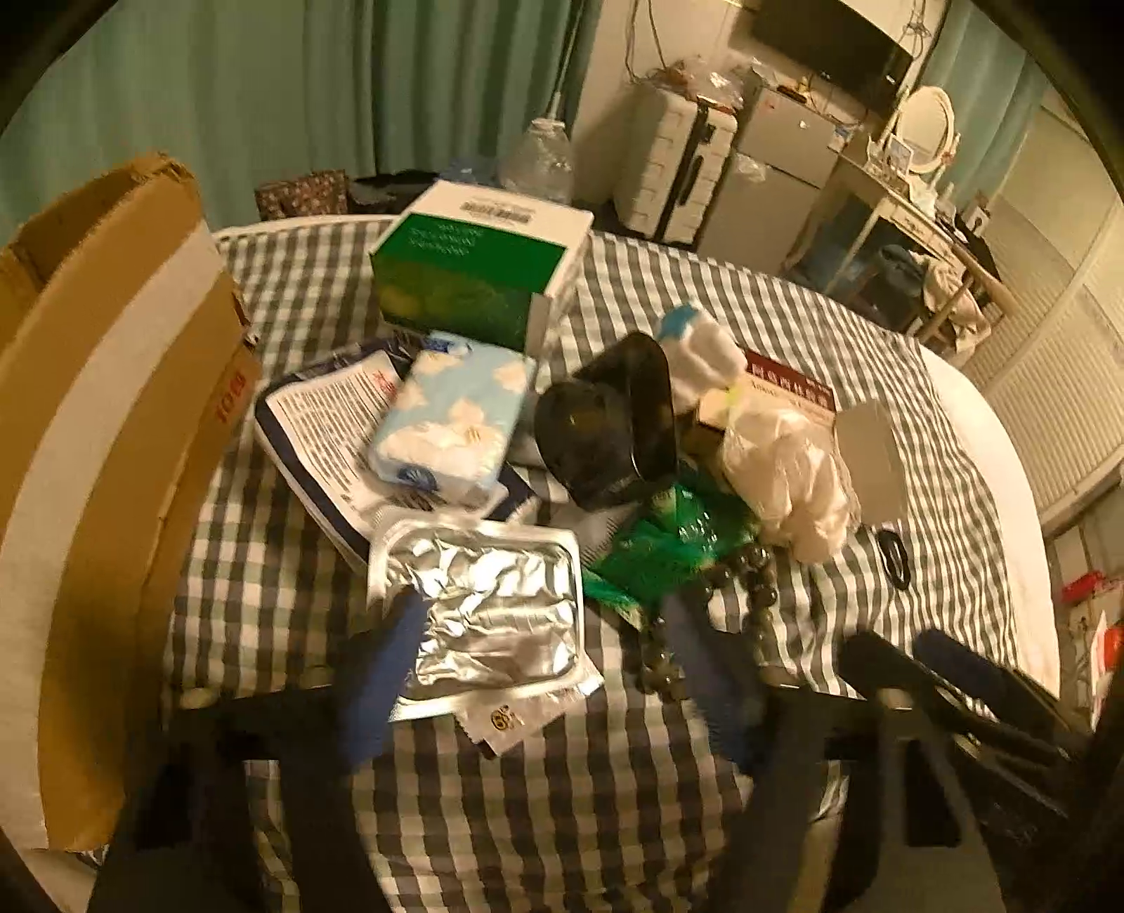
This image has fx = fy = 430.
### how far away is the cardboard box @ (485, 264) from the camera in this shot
0.168 metres

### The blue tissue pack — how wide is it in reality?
0.050 metres

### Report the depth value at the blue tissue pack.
0.163 metres

